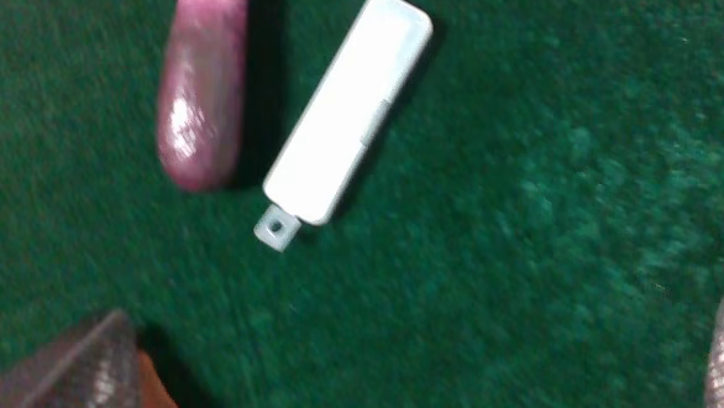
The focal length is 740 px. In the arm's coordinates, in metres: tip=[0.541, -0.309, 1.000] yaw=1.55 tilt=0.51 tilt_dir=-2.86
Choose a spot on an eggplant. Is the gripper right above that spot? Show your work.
Eggplant: pixel (202, 78)
Going straight down, the gripper lands at: (487, 277)
Gap right in the picture ≈ -0.141 m
Gap up in the picture ≈ 0.102 m
Picture right, in the arm's axes = (cos(yaw), sin(yaw)) = (cos(1.55), sin(1.55)) = (0.021, 1.000)
Picture up, in the arm's axes = (-sin(yaw), cos(yaw)) = (-1.000, 0.021)
Move = gap right · picture right + gap up · picture up = -0.141 · (0.021, 1.000) + 0.102 · (-1.000, 0.021) = (-0.105, -0.139) m
New position = tip + move = (0.541, -0.309) + (-0.105, -0.139) = (0.436, -0.448) m
Distance to move = √((-0.105)² + (-0.139)²) = 0.174 m
Lined up (within 0.02 m)? 0.174 ≥ 0.02, so no
